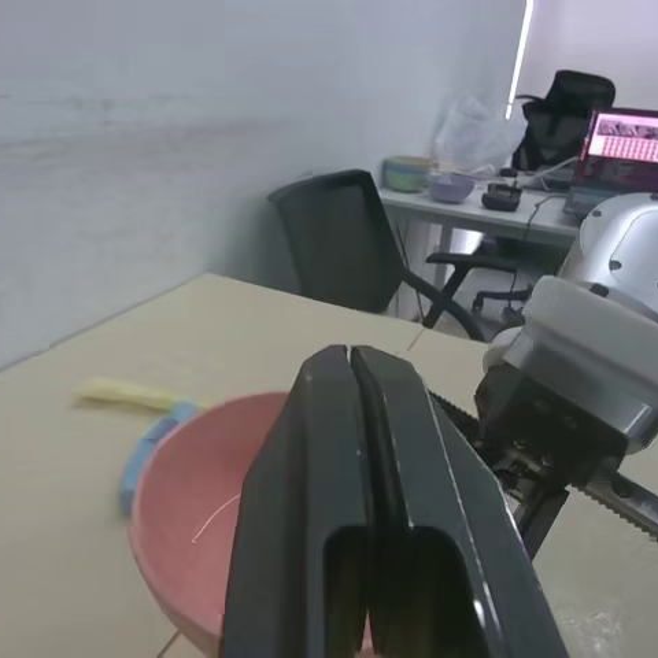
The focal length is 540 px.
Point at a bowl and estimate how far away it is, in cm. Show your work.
Pixel: (447, 185)
Endpoints: (429, 186), (471, 189)
Size in pixels = √((471 - 429)² + (189 - 186)²) = 42 px
True size ≈ 9.7 cm
Depth = focal length · true size / size in pixels = 540 · 9.7 / 42 = 124.7 cm
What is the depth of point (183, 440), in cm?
25.0
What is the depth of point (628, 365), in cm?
16.1
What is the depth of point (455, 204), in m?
1.24
